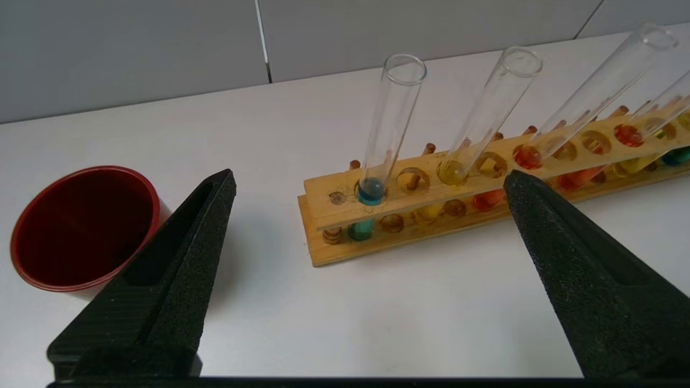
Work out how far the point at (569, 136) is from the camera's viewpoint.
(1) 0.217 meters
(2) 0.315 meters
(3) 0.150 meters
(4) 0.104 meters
1
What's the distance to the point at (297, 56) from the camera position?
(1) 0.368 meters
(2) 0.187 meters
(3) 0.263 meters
1
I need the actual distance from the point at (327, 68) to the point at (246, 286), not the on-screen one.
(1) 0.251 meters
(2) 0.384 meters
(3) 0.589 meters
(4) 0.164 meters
1
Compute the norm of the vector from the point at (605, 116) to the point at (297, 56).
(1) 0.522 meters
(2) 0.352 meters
2
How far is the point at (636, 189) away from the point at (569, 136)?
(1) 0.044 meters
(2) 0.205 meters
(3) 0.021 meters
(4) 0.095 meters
2
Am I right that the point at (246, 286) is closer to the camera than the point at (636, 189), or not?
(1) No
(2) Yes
2
